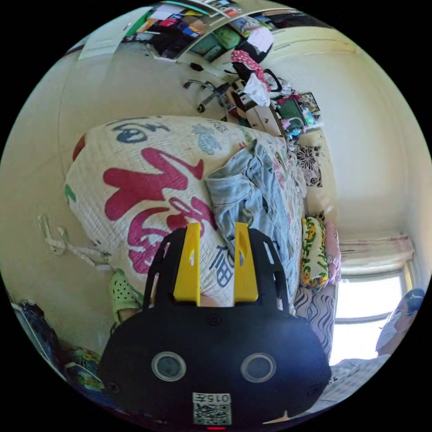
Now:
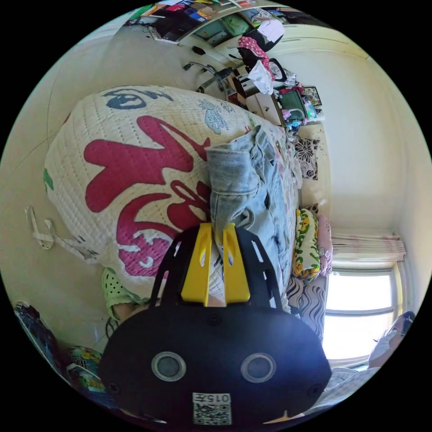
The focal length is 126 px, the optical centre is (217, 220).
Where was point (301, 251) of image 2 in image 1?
[308, 260]
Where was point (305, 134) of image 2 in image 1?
[306, 142]
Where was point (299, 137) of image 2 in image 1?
[300, 146]
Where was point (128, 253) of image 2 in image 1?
[136, 252]
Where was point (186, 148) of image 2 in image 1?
[182, 171]
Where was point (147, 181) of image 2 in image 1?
[151, 198]
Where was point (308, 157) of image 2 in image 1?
[310, 165]
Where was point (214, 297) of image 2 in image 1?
[211, 298]
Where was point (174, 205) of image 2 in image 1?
[172, 216]
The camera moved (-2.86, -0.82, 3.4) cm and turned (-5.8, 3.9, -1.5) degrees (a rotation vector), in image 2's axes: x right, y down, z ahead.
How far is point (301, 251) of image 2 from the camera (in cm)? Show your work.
Same point in image 1: (308, 260)
Lens distortion: too large to triangulate
Depth ≈ 137.6 cm
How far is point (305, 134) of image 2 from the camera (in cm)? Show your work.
Same point in image 1: (306, 142)
Lens distortion: too large to triangulate
Depth ≈ 142.2 cm
